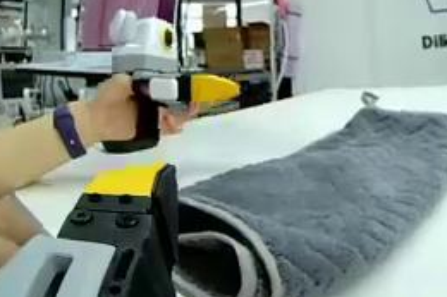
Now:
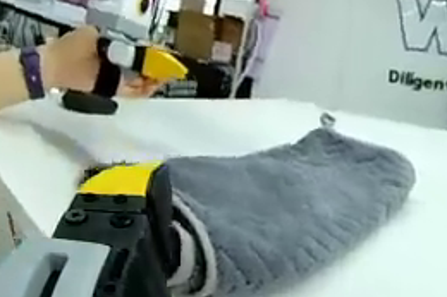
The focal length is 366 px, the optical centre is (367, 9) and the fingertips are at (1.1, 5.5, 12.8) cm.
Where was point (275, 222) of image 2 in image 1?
[337, 213]
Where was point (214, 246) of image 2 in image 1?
[274, 254]
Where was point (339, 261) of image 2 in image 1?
[407, 241]
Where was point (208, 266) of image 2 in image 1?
[272, 277]
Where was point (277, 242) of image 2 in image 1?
[342, 234]
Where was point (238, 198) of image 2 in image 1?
[294, 198]
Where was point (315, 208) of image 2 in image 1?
[373, 190]
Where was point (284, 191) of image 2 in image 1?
[338, 179]
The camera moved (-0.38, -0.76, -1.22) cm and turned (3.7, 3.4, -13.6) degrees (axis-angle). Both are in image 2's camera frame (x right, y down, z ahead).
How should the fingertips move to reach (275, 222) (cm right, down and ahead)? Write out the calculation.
Match in image 1: (337, 213)
Lens distortion: too large to triangulate
Depth by eye ≈ 21.9 cm
Right of the camera ≈ -6.5 cm
Down from the camera ≈ 15.0 cm
Offset = (right, down, depth) − fingertips = (-6.5, 15.0, 21.9) − (1.1, 5.5, 12.8) = (-7.6, 9.5, 9.1) cm
Between the fingers? no
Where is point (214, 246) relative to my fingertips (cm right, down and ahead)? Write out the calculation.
Match in image 1: (274, 254)
Lens distortion: too large to triangulate
Depth by eye ≈ 14.7 cm
Right of the camera ≈ -7.9 cm
Down from the camera ≈ 12.3 cm
Offset = (right, down, depth) − fingertips = (-7.9, 12.3, 14.7) − (1.1, 5.5, 12.8) = (-9.0, 6.8, 1.9) cm
Between the fingers? no
